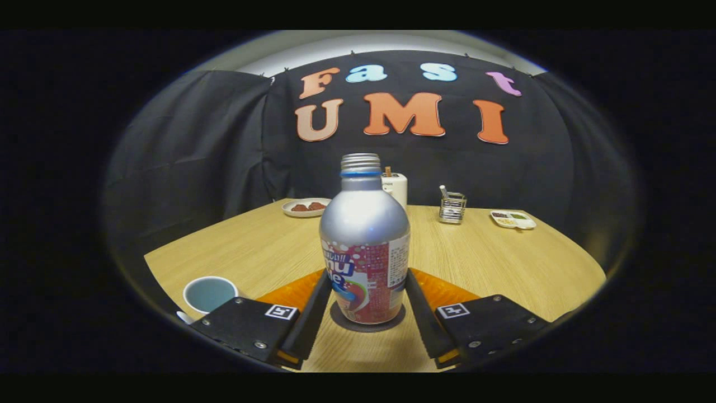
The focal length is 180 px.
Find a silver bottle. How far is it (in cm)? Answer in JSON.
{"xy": [365, 240], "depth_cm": 10.8}
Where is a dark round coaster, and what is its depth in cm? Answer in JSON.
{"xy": [371, 328], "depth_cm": 16.0}
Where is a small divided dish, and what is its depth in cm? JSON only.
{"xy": [513, 219], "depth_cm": 43.3}
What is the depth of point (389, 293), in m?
0.12
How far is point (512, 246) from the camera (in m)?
0.31
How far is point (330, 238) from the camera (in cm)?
11.6
